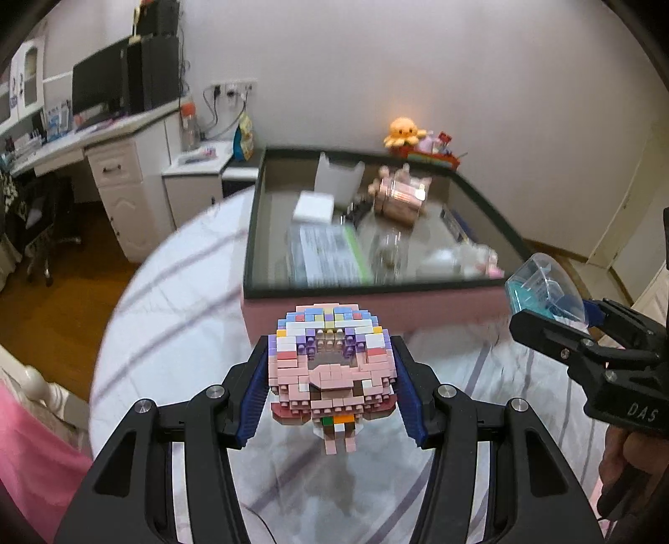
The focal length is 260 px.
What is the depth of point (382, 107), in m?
1.096
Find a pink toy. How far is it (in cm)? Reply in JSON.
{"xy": [310, 350], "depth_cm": 10.1}
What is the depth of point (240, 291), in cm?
20.4
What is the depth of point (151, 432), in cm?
5.1
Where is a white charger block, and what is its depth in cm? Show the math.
Pixel: (314, 206)
Endpoints: (296, 205), (333, 209)
Apparent size = sqrt((333 - 296)^2 + (209 - 205)^2) = 37 px
Physical size: about 3.8 cm
Distance = focal length * physical size / apparent size = 260 * 3.8 / 37 = 26.7 cm
